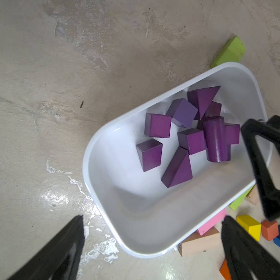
What is the two-direction offset between the gripper axis and the green block located at (x=229, y=52)? Approximately 120 mm right and 77 mm up.
The white storage bin located at (x=142, y=215): left or right of the hand? That's left.
Approach-axis distance from fingertips to the green block located at (x=229, y=52), please. Still 219 mm.
Along the tool's pointing axis, how far past the tip is the white storage bin located at (x=142, y=215)? Something like 101 mm.
